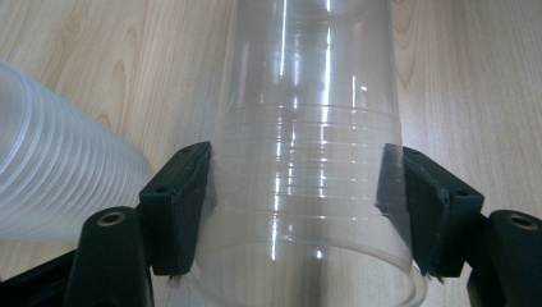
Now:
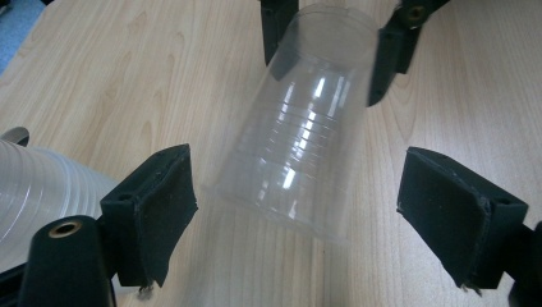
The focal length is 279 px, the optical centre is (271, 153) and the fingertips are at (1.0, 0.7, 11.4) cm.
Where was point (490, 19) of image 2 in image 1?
out of view
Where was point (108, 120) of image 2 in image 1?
[70, 59]
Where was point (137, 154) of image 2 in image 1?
[108, 96]
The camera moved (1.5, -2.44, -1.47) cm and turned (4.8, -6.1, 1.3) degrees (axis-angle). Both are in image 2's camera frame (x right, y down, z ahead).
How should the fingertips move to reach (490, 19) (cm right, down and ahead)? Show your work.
Same point in image 1: out of view, so can't triangulate
Depth by eye ~ 22.4 cm
Right of the camera ~ 17.8 cm
Down from the camera ~ -10.9 cm
Offset = (right, down, depth) - fingertips = (17.8, -10.9, 22.4) - (1.0, 0.7, 11.4) = (16.8, -11.6, 11.0) cm
Would closing now pinch that exact spot? no
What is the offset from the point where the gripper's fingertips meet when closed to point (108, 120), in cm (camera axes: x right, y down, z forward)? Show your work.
Same point in image 1: (70, 59)
Lens distortion: small
Without the rotation = (70, 59) rotated by (-4.8, 6.1, -1.3) degrees = (114, 93)
Parallax in y = 93 - 120 = -27 px
Pixels from centre = 93 - 153 = -60 px
Depth = (focal length * move down - pixels from centre * move ahead) / parallax = (279 * (-2.44) - (-60) * (-1.47)) / (-27) = (-680.76 - 88.2) / (-27) = -768.96 / (-27) = 28.5 cm
Right of the camera ~ -16.8 cm
Down from the camera ~ -3.4 cm
Offset = (right, down, depth) - fingertips = (-16.8, -3.4, 28.5) - (1.0, 0.7, 11.4) = (-17.8, -4.1, 17.1) cm
Would closing now pinch that exact spot? no
